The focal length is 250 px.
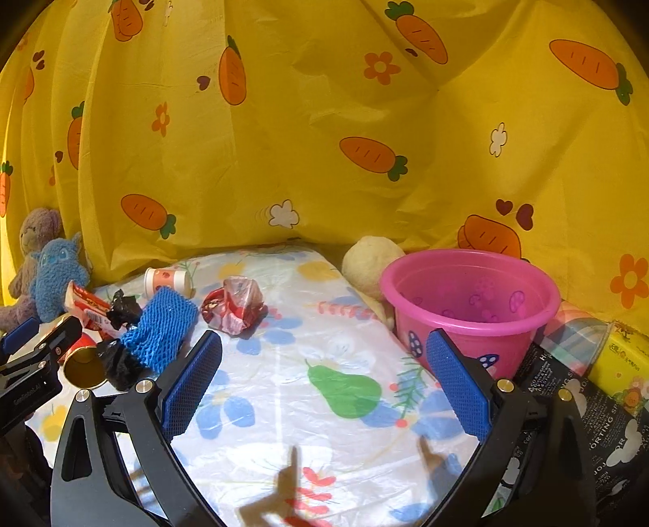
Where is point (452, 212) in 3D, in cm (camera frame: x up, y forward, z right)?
(12.6, 53.1, 31.1)

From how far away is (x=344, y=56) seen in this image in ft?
1.345

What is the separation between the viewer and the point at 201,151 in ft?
1.357

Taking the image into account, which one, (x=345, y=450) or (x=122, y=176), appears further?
(x=122, y=176)

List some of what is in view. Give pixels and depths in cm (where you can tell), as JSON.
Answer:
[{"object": "net", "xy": [160, 330]}, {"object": "pink bucket", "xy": [467, 300], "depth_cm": 37.9}, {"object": "yellow box", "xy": [621, 361]}, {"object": "crumpled wrapper", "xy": [235, 304], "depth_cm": 31.7}]

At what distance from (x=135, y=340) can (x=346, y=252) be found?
0.478 metres

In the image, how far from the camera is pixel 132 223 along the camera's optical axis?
0.487 meters

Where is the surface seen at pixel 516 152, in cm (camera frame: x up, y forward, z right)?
(20.3, 31.3, 34.9)

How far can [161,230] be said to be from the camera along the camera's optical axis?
530mm

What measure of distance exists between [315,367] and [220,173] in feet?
1.274

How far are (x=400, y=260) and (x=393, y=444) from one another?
25.1 cm

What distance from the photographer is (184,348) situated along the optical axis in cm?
29.1

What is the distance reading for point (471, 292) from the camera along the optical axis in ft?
1.221

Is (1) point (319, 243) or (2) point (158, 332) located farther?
(1) point (319, 243)

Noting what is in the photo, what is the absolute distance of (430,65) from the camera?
0.392m

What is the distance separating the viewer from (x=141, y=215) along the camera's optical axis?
49.4 centimetres

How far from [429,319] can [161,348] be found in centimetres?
29.4

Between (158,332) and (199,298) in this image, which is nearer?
(158,332)
